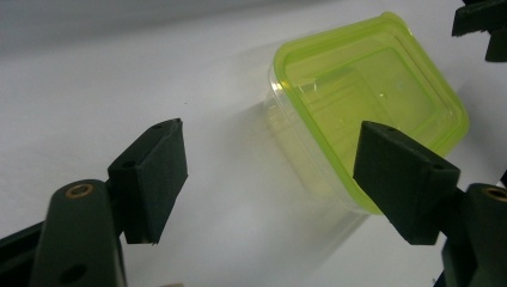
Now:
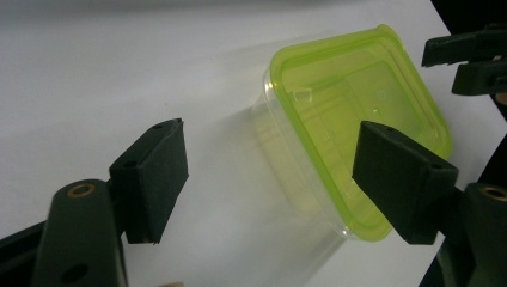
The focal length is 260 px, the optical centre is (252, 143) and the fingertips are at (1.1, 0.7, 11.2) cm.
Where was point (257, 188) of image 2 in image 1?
[272, 174]
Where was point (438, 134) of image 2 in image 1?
[453, 113]
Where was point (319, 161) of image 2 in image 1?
[329, 150]
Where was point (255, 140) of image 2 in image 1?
[268, 131]
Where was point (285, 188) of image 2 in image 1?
[299, 174]
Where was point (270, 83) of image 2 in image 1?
[275, 77]
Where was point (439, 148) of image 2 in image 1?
[454, 127]
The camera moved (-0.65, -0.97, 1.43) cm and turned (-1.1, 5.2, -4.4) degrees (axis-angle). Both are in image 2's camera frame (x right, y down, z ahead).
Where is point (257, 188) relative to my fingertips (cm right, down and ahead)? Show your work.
Same point in image 1: (272, 174)
Lens distortion: small
Without the rotation = (272, 174) rotated by (1.1, -5.2, 4.4) degrees = (246, 169)
Parallax in y = 169 − 188 = -19 px
Pixels from centre = 169 − 143 = 26 px
Depth = (focal length × move down − pixels from centre × move ahead) / parallax = (260 × (-0.97) − 26 × 1.43) / (-19) = (-252.2 − 37.18) / (-19) = -289.38 / (-19) = 15.2 cm
Right of the camera = (x − centre x) × depth / focal length = (257 − 252) × 15.2 / 260 = 0.3 cm
Down from the camera = (y − centre y) × depth / focal length = (188 − 143) × 15.2 / 260 = 2.6 cm
From the fingertips = (right, down, depth) − fingertips = (0.3, 2.6, 15.2) − (1.1, 0.7, 11.2) = (-0.8, 1.9, 4.0) cm
Between the fingers? no
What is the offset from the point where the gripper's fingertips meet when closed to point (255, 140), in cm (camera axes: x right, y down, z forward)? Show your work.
Same point in image 1: (268, 131)
Lens distortion: small
Without the rotation = (268, 131) rotated by (1.1, -5.2, 4.4) degrees = (245, 126)
Parallax in y = 126 − 140 = -14 px
Pixels from centre = 126 − 143 = -17 px
Depth = (focal length × move down − pixels from centre × move ahead) / parallax = (260 × (-0.97) − (-17) × 1.43) / (-14) = (-252.2 − (-24.31)) / (-14) = -227.89 / (-14) = 16.3 cm
Right of the camera = (x − centre x) × depth / focal length = (255 − 252) × 16.3 / 260 = 0.2 cm
Down from the camera = (y − centre y) × depth / focal length = (140 − 143) × 16.3 / 260 = -0.2 cm
From the fingertips = (right, down, depth) − fingertips = (0.2, -0.2, 16.3) − (1.1, 0.7, 11.2) = (-0.9, -0.9, 5.1) cm
Between the fingers? no
